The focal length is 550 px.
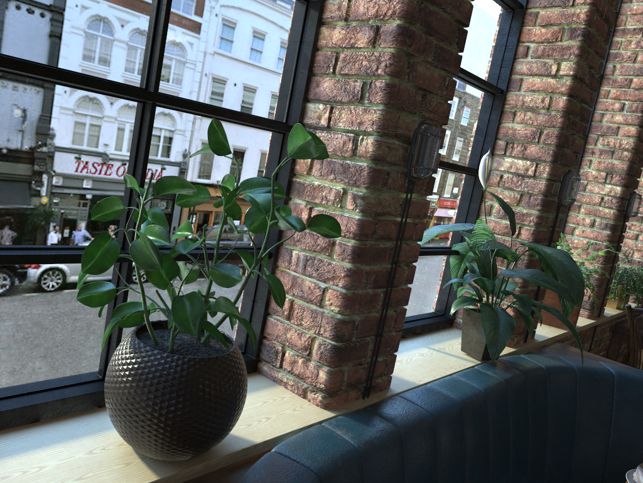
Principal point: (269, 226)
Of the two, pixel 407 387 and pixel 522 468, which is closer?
pixel 407 387

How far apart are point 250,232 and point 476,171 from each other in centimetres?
140

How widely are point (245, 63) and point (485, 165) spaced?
99 cm

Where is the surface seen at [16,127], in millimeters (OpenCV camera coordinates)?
(-455, -180, 996)

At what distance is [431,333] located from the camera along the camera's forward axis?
2276 mm

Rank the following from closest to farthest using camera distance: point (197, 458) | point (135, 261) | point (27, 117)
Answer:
point (135, 261) < point (27, 117) < point (197, 458)

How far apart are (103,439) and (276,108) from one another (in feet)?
2.88

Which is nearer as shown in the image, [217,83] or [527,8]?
[217,83]

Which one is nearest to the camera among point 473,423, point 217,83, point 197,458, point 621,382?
point 197,458

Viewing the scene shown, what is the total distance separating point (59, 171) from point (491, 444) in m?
1.50

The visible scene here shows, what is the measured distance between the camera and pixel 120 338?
4.02 ft

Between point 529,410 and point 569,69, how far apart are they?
1.29 m

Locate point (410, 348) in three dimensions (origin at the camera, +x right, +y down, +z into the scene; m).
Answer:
(0.52, 0.44, 2.02)

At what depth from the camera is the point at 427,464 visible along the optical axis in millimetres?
1426

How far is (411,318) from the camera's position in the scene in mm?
2235

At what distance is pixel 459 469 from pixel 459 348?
647mm

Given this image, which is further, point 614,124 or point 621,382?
point 614,124

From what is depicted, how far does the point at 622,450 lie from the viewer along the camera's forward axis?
2.14 metres

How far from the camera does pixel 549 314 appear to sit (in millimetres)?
2795

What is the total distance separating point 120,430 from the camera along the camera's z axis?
103cm

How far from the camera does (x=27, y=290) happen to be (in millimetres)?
1079

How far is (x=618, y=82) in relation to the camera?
121 inches

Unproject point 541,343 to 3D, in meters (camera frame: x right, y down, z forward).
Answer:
(1.22, 0.52, 2.47)
